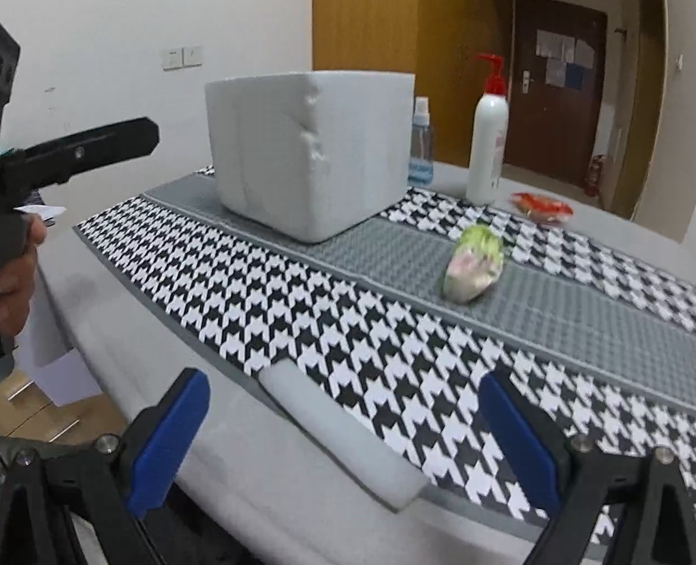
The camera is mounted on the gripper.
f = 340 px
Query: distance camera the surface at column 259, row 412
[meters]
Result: About 0.174 meters
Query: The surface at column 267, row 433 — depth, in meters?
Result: About 0.163 meters
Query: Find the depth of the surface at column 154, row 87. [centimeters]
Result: About 92.7 centimeters
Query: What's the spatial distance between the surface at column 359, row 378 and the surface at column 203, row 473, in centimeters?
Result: About 10.5 centimeters
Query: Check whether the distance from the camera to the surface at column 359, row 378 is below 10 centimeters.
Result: No
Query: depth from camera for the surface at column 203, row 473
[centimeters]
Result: About 14.0 centimeters
